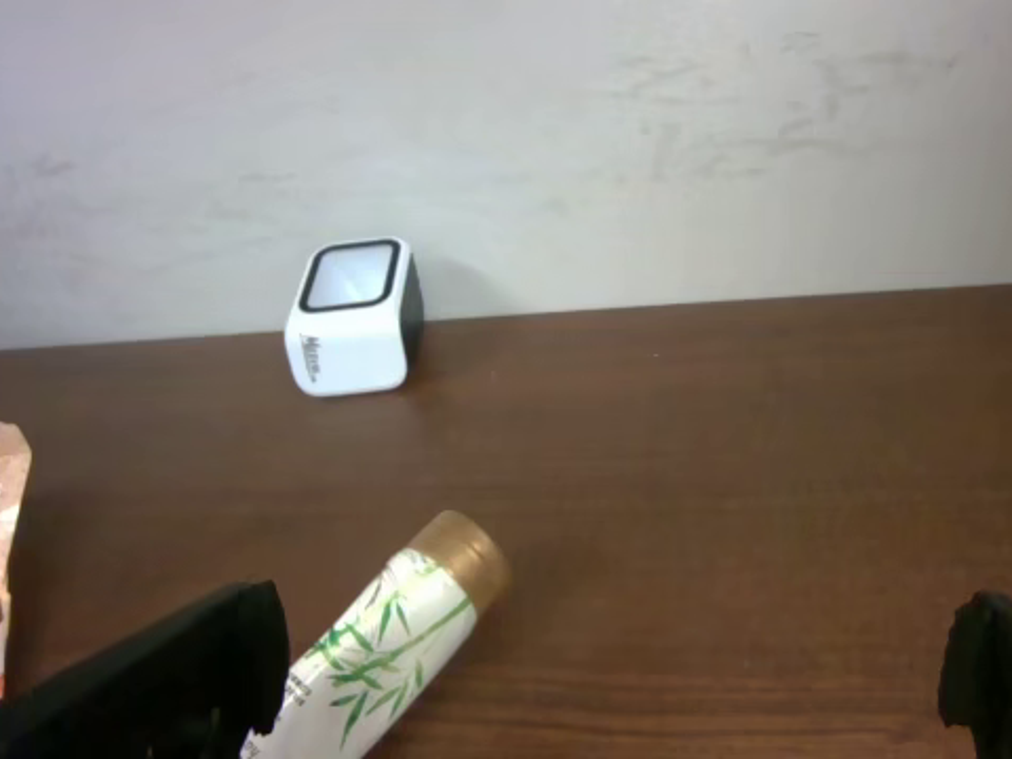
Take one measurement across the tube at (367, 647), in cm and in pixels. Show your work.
Real span ≈ 4.3 cm
Endpoints: (337, 620), (416, 693)
Span in pixels = √((416 - 337)² + (693 - 620)²) = 108 px
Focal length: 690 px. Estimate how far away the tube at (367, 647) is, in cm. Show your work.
Distance from the camera = focal length · real span / span in pixels = 690 · 4.3 / 108 = 27.5 cm
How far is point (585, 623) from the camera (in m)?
0.32
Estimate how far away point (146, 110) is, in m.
0.58
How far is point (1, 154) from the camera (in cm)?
60.8
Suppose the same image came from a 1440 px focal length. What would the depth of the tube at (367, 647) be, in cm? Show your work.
Distance from the camera = focal length · real span / span in pixels = 1440 · 4.3 / 108 = 57.3 cm
